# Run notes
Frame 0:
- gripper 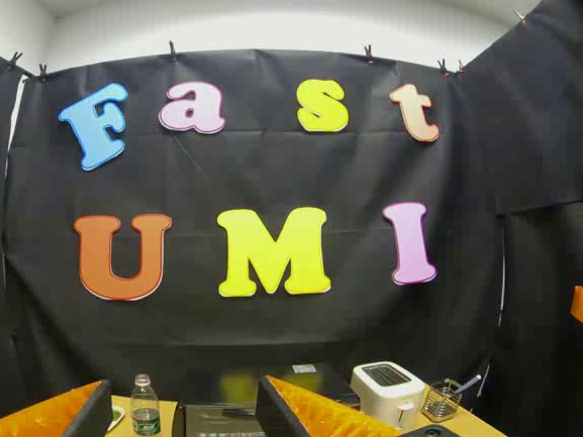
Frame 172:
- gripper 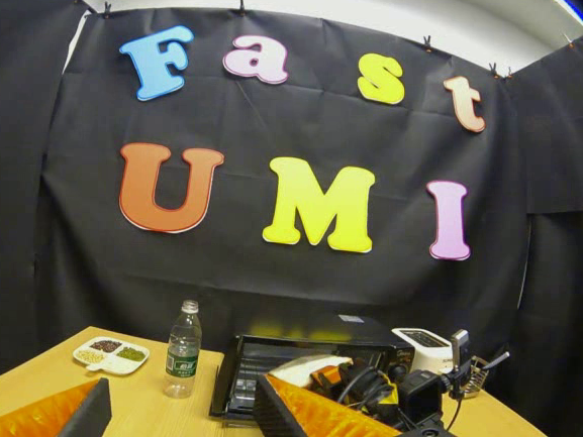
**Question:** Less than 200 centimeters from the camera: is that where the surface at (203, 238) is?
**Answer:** yes

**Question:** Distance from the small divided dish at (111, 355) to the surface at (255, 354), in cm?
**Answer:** 36.0 centimeters

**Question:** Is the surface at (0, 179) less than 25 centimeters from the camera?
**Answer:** no

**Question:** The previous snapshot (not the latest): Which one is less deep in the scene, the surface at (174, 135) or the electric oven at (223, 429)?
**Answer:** the electric oven at (223, 429)

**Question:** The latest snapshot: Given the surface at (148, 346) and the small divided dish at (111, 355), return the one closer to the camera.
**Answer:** the small divided dish at (111, 355)

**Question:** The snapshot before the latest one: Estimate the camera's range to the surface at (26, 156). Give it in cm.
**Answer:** 82.2 centimeters

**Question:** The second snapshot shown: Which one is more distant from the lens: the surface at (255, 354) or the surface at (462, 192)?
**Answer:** the surface at (462, 192)

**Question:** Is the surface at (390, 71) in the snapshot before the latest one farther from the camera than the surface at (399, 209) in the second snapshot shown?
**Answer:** yes

